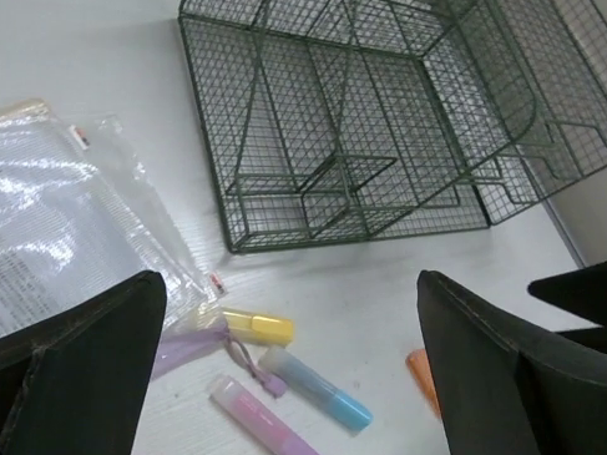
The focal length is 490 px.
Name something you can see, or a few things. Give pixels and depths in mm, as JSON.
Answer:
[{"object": "yellow highlighter", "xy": [258, 325], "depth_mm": 442}, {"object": "paper sleeve", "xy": [19, 207], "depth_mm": 398}]

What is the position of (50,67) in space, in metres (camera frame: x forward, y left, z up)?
(0.465, 0.242, 0.153)

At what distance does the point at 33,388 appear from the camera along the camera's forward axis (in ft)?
0.260

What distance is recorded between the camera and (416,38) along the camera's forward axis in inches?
31.39

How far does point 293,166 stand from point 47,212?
0.846 feet

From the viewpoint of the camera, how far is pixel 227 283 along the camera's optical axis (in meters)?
0.461

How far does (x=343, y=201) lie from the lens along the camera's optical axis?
1.881 ft

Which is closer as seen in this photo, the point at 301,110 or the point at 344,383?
the point at 344,383

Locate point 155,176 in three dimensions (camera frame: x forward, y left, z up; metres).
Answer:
(0.470, 0.143, 0.049)

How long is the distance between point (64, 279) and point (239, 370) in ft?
0.542

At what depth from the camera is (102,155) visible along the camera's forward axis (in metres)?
0.452

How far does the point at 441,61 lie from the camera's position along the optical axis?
802 mm

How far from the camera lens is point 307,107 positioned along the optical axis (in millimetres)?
606

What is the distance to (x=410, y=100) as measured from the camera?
2.360 ft

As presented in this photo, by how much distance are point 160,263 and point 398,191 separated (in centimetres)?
32.4

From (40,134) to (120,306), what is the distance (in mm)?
383

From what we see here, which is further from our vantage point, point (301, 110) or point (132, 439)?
point (301, 110)
